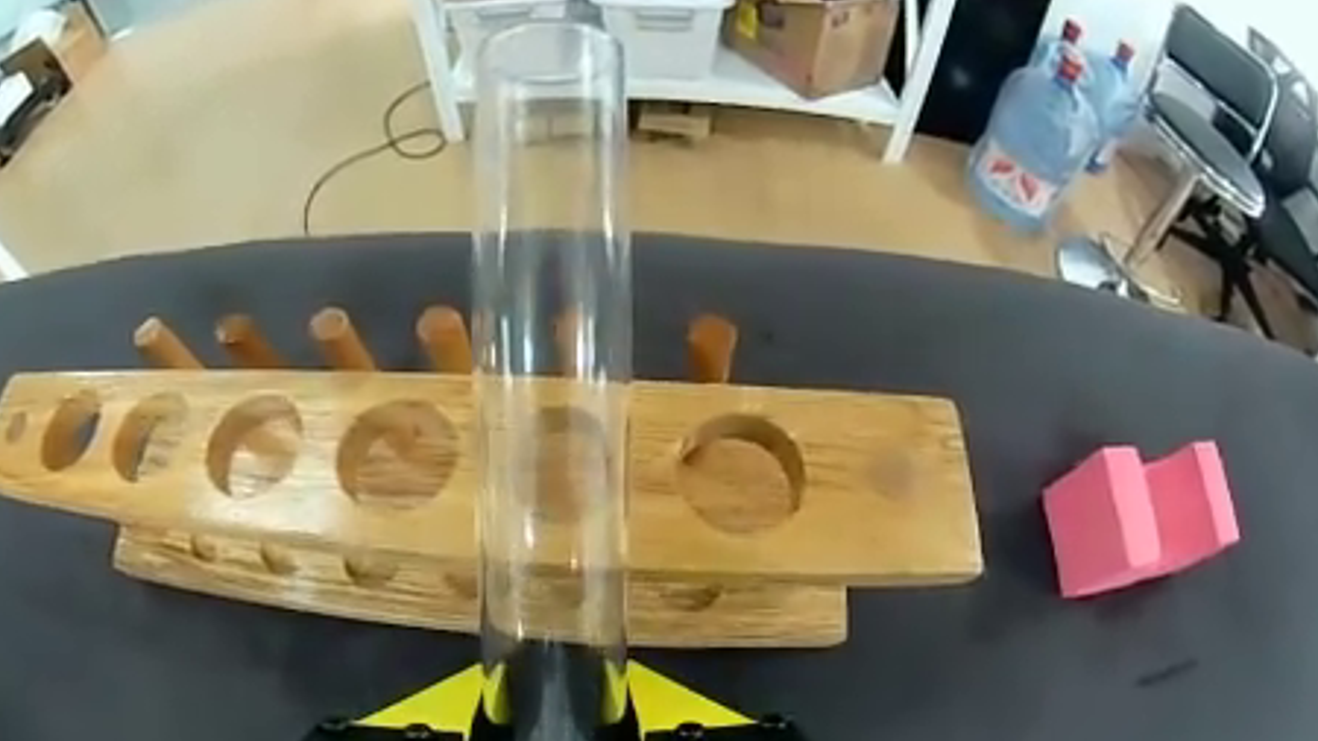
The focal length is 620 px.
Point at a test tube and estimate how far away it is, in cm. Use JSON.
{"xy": [549, 77], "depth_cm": 8.6}
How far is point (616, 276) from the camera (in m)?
0.090
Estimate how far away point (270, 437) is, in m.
0.114
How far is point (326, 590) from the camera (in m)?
0.168
